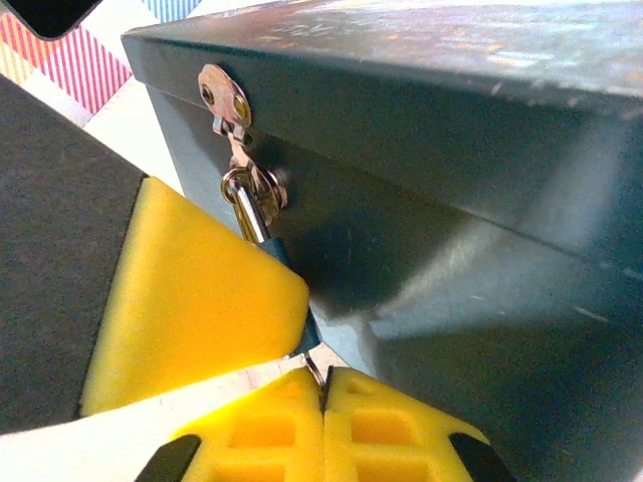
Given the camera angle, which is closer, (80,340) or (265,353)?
(80,340)

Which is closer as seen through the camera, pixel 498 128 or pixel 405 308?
pixel 498 128

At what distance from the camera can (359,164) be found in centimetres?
6.2

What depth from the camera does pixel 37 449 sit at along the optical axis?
24.6cm

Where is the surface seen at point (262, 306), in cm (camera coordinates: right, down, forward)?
(-1.0, 1.2, 7.1)

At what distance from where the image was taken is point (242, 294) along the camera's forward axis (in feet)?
0.220

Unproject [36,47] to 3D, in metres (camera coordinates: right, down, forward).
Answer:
(-0.379, -0.264, 0.530)

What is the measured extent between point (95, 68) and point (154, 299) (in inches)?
26.08

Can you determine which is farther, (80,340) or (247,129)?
(247,129)

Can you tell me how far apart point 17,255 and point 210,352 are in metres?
0.030

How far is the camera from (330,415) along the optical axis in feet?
0.228

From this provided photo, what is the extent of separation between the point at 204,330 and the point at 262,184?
0.133 ft

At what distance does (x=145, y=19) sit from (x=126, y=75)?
0.290 feet

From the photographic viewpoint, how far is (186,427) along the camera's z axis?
67 millimetres

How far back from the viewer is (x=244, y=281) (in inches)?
2.65

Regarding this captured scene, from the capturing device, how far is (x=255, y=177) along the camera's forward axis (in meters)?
0.092

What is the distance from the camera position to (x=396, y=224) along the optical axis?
6.5 cm
